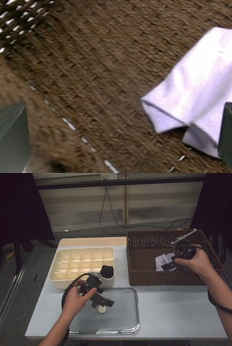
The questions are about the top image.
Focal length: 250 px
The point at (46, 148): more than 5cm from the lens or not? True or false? True.
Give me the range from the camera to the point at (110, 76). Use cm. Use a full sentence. The depth of the point at (110, 76) is 22.9cm.
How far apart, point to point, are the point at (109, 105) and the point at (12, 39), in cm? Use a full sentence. The segment joining the point at (109, 105) and the point at (12, 39) has a length of 11.3cm.
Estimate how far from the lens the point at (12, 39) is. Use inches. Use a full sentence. The range from the camera to the point at (12, 39) is 9.2in.
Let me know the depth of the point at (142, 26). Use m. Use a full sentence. From the lens, the point at (142, 26) is about 0.242m away.
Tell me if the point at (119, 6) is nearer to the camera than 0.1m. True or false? False.
